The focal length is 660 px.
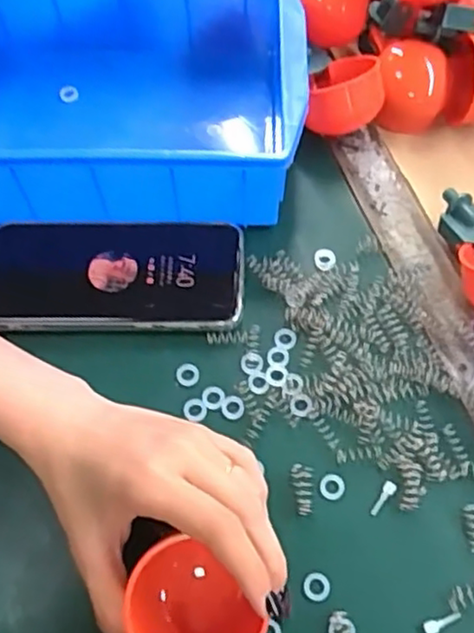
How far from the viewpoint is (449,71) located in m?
0.492

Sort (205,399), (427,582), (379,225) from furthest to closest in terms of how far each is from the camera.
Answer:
1. (379,225)
2. (205,399)
3. (427,582)

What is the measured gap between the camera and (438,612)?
34.0cm

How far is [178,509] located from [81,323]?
0.538 feet

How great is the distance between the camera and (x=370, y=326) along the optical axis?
0.409 metres

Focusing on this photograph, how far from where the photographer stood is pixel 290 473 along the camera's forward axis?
37.3 centimetres

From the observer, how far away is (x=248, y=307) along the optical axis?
1.384 feet

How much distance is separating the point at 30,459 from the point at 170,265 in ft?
0.483

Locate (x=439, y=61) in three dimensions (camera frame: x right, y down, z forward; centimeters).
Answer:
(14.8, -18.5, 47.7)

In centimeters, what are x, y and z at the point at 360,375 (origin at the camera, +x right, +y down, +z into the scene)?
(7.4, 3.6, 39.3)

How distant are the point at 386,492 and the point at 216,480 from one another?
11.6 cm

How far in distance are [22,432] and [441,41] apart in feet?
1.260

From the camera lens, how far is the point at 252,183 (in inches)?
15.79

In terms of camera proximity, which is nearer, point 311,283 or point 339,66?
point 311,283

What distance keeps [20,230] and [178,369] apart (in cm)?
14.3

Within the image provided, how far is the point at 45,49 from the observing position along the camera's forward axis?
1.665ft

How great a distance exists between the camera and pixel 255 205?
0.425 meters

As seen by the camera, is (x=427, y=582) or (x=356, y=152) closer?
(x=427, y=582)

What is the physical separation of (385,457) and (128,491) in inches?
6.06

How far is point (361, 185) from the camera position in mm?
468

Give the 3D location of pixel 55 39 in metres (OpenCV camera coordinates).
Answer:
(-0.134, -0.206, 0.502)

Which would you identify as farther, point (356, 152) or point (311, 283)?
point (356, 152)

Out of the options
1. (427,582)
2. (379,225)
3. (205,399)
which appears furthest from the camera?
(379,225)
